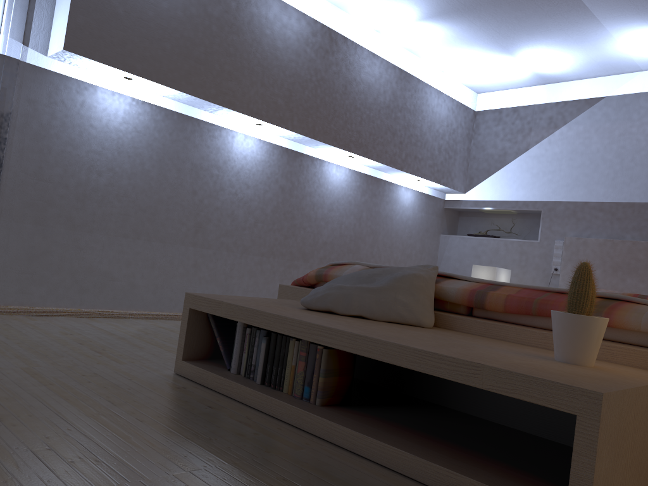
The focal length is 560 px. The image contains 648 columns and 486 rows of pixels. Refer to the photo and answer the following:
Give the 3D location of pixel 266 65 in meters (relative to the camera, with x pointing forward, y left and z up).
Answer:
(3.72, 0.38, 1.18)

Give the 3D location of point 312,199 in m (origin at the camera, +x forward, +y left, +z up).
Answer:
(4.40, 0.09, 0.34)

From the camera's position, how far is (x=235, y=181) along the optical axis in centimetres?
387

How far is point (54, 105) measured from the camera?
9.89 ft

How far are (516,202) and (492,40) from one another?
1516 mm

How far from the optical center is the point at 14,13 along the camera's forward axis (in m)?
2.84

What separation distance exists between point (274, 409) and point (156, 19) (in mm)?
2420

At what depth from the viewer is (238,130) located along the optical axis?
386 centimetres

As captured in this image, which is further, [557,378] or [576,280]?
[576,280]

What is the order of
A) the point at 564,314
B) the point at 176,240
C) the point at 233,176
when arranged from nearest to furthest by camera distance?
the point at 564,314 → the point at 176,240 → the point at 233,176

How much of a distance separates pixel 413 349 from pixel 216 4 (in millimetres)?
2816

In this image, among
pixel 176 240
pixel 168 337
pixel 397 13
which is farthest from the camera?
pixel 397 13

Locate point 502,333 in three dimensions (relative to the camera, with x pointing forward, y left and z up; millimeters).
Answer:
(1891, -602, -304)

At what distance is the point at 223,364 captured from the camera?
6.90ft

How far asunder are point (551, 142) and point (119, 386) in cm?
438

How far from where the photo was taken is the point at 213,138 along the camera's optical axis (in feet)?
12.2

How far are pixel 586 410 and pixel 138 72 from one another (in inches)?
112

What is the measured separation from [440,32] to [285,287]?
2.69 meters

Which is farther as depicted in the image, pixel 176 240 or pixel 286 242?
pixel 286 242

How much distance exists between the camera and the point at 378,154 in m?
4.57

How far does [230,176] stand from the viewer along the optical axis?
12.6ft

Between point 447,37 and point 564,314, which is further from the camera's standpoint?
point 447,37

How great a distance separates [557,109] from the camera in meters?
4.99
